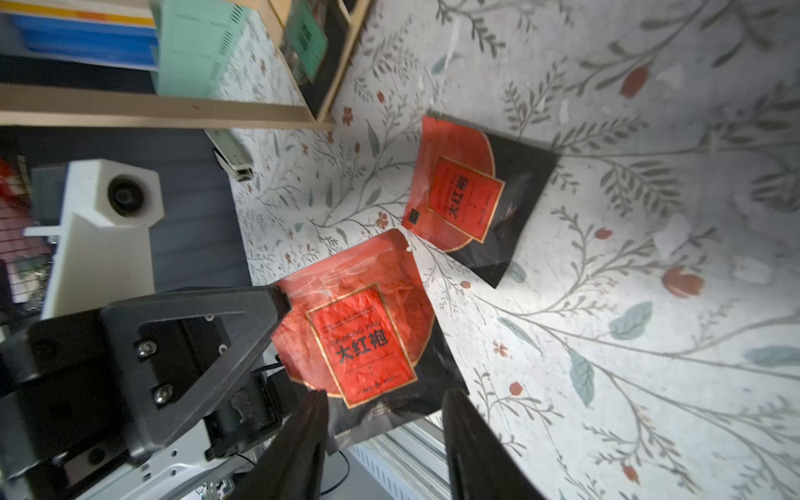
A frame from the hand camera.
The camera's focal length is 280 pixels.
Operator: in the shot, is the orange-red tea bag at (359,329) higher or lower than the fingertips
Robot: higher
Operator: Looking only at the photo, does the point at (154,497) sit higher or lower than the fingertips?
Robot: lower
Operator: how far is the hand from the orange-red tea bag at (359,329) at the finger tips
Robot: 0.036 metres
